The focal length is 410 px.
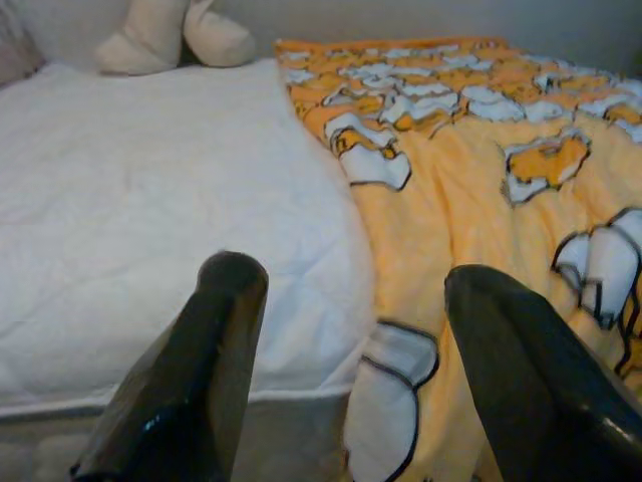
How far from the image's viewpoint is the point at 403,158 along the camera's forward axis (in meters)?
0.566

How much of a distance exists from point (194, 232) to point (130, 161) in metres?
0.274

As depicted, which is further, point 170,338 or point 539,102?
point 539,102

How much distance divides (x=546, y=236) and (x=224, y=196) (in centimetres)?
39.3

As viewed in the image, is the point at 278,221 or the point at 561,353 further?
the point at 278,221

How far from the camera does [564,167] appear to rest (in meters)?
0.530

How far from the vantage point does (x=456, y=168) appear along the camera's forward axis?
513 mm

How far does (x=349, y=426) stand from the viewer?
0.366 m

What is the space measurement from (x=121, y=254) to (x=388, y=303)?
0.294 metres

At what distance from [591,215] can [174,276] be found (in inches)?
17.82

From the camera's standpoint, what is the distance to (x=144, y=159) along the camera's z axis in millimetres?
666

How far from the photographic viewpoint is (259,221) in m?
0.496

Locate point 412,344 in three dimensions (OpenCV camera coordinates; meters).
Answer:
(0.080, 0.092, 0.366)

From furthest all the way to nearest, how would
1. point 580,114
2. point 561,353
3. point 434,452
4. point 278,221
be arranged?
1. point 580,114
2. point 278,221
3. point 434,452
4. point 561,353

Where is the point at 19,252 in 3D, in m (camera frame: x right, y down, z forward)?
(-0.350, 0.013, 0.469)

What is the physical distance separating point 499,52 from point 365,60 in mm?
421

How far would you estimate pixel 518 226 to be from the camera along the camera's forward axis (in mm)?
440

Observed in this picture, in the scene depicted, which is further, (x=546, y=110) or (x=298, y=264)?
(x=546, y=110)

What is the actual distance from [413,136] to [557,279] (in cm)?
32.2

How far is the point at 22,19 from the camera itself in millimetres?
1223

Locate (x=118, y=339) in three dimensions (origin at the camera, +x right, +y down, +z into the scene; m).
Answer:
(-0.183, 0.088, 0.366)

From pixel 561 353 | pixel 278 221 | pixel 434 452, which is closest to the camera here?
pixel 561 353

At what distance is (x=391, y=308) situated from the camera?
362 mm
